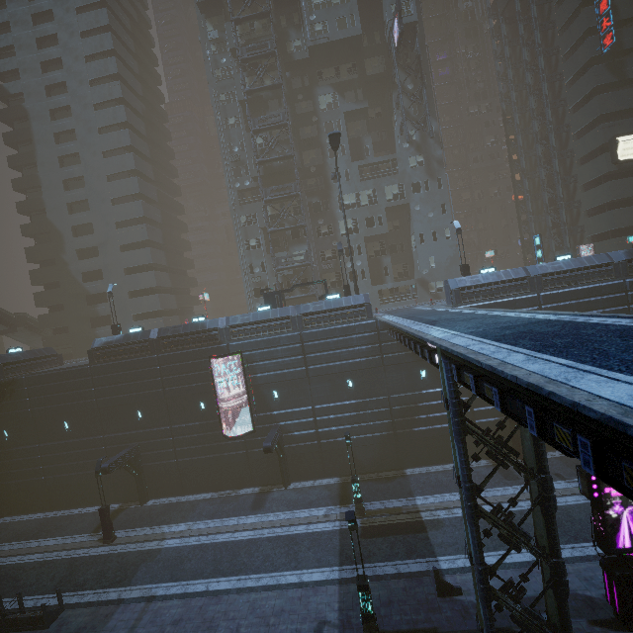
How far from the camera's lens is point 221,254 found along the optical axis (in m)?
72.3

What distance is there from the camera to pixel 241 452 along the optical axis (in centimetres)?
2569

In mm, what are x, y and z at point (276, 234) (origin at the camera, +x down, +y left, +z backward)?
(-10441, 5126, -40500)

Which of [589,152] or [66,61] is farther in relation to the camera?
[66,61]

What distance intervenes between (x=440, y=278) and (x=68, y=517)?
4255 centimetres

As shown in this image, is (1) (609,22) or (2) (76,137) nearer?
(1) (609,22)

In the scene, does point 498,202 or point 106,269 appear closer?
point 106,269

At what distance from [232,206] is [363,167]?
16.8 m

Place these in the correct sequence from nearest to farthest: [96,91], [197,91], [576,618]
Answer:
[576,618], [96,91], [197,91]

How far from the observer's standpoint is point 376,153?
42.1 meters

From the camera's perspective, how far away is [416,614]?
44.4 feet

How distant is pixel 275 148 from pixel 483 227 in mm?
45329

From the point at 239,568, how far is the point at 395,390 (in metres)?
15.1

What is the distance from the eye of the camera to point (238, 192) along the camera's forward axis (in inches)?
1567

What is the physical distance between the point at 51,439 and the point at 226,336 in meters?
17.9

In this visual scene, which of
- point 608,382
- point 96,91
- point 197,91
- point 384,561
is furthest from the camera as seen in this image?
point 197,91

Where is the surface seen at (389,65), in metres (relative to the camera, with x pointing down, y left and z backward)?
(-29.39, -8.52, -37.09)

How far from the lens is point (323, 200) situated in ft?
126

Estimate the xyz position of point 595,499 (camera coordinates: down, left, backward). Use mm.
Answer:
(6734, -10256, -11617)

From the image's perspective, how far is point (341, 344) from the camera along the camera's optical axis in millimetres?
24672

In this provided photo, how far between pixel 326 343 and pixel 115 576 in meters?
19.3

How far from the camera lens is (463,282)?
24484mm

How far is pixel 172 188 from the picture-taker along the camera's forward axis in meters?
48.9
